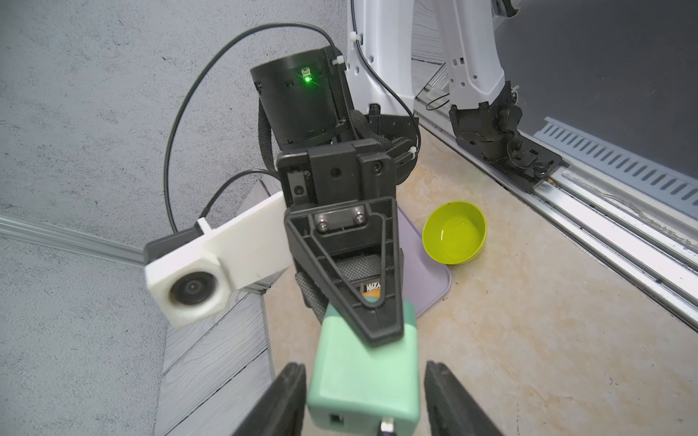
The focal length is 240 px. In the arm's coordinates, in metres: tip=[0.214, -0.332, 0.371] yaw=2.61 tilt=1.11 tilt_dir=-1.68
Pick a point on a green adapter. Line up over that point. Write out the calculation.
Green adapter: pixel (362, 388)
Going straight down, the gripper lands at: (358, 370)
Offset right in the picture ≈ 0.007 m
Offset up in the picture ≈ -0.005 m
Picture right, in the arm's axes = (cos(yaw), sin(yaw)) = (cos(2.61), sin(2.61)) = (-0.862, 0.507)
Picture up, in the arm's axes = (-sin(yaw), cos(yaw)) = (-0.507, -0.862)
Move = offset right × picture right + offset up × picture up = 0.007 × (-0.862, 0.507) + (-0.005) × (-0.507, -0.862) = (-0.003, 0.008) m
Goal = tip + move = (0.214, -0.332) + (-0.003, 0.008) = (0.211, -0.324) m
Distance to move = √((-0.003)² + 0.008²) = 0.009 m
Already lined up (within 0.02 m)? 0.009 < 0.02, so yes
